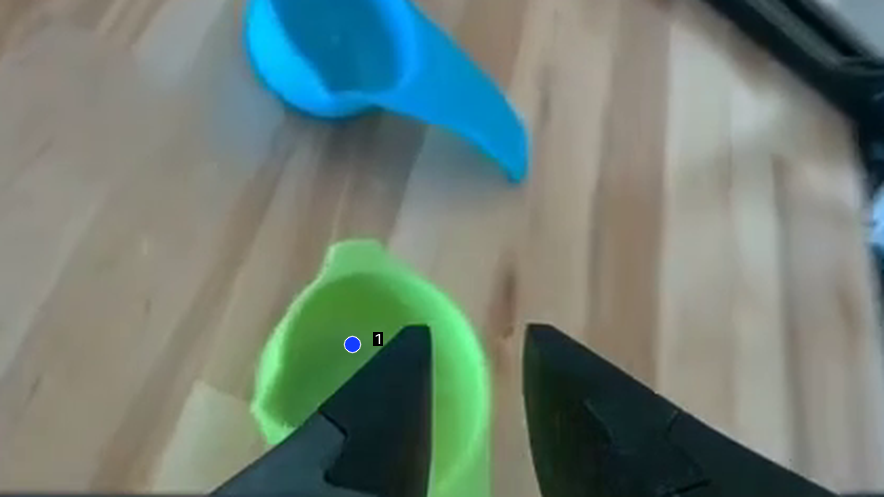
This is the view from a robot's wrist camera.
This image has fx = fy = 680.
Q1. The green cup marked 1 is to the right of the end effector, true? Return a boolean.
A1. false

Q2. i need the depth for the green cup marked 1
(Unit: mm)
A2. about 208 millimetres

